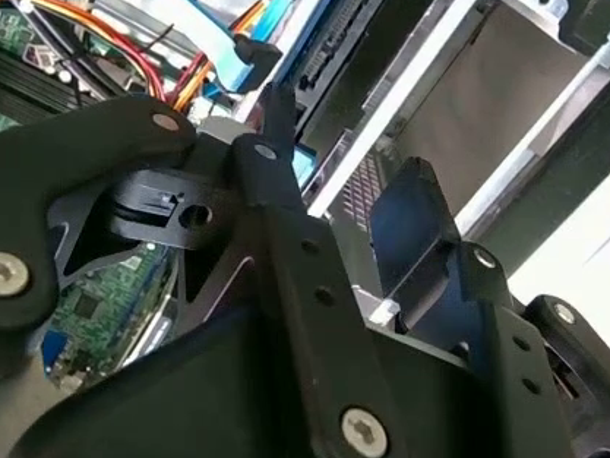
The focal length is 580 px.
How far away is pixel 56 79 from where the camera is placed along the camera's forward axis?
0.31 meters

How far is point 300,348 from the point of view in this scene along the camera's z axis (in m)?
0.07

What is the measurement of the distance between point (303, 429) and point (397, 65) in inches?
5.41

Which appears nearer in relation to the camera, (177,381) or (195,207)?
(177,381)

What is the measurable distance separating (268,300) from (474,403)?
34 mm

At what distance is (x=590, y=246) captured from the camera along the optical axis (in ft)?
1.32

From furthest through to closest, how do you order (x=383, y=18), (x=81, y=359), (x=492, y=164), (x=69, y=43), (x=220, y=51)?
(x=81, y=359) → (x=69, y=43) → (x=492, y=164) → (x=383, y=18) → (x=220, y=51)

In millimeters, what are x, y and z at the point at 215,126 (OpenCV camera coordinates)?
(-19, -22, 122)

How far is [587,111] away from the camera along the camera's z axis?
0.544ft

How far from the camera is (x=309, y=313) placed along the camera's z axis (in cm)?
7.8

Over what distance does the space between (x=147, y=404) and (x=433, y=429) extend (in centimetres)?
3.9

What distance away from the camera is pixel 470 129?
0.25 meters

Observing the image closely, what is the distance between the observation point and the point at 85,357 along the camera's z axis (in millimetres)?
435

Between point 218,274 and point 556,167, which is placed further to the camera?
point 556,167

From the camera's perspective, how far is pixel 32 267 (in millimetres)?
68

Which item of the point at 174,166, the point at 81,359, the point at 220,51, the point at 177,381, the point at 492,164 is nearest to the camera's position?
the point at 177,381

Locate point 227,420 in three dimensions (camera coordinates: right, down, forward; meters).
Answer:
(-0.009, 0.022, 0.067)

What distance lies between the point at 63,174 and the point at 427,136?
0.808 feet

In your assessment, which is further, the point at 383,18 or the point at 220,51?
the point at 383,18

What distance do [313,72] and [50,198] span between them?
0.12m

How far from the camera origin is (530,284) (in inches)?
16.59

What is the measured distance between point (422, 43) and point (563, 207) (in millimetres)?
68

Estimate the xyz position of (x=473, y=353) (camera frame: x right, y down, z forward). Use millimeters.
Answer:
(28, 20, 97)
